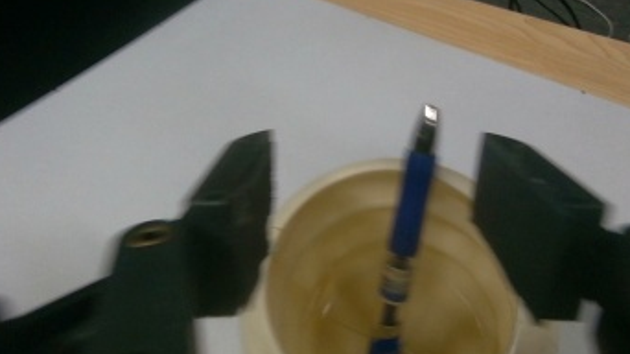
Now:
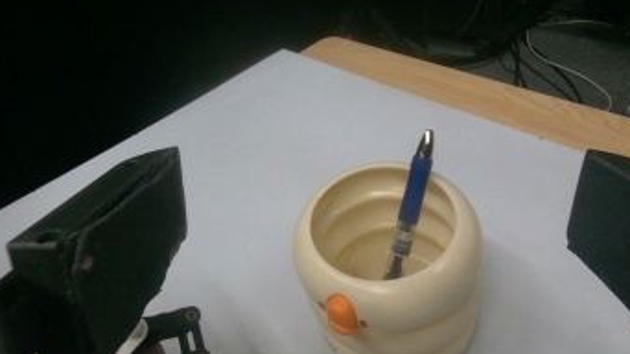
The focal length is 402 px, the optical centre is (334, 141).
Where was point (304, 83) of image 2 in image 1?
[271, 18]
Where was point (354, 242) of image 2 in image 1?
[340, 265]
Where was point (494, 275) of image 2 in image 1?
hidden
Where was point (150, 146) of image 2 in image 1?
[74, 107]
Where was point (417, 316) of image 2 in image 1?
out of view
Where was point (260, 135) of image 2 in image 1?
[215, 90]
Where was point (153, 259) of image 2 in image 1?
on the gripper
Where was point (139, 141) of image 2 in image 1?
[60, 99]
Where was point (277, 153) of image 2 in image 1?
[236, 115]
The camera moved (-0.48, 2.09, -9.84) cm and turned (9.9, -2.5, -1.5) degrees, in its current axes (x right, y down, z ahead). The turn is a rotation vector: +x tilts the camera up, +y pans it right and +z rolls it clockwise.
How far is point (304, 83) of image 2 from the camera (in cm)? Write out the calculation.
Match in image 1: (271, 18)
Lens distortion: small
Corrected for the turn = (271, 18) rotated by (-9.9, 2.5, 1.5) degrees = (293, 90)
Disparity in x = 293 - 304 = -11 px
Pixels from centre = 293 - 334 = -41 px
Depth = (focal length * move right - pixels from centre * move ahead) / disparity = (402 * (-0.48) - (-41) * (-9.84)) / (-11) = (-192.96 - 403.44) / (-11) = -596.4 / (-11) = 54.2 cm
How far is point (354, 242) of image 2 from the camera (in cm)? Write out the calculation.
Match in image 1: (340, 265)
Lens distortion: small
Corrected for the turn = (340, 265) rotated by (-9.9, 2.5, 1.5) degrees = (354, 347)
Disparity in y = 347 - 242 = 105 px
Pixels from centre = 347 - 141 = 206 px
Depth = (focal length * move down - pixels from centre * move ahead) / disparity = (402 * 2.09 - 206 * (-9.84)) / 105 = (840.18 - (-2027.04)) / 105 = 2867.22 / 105 = 27.3 cm
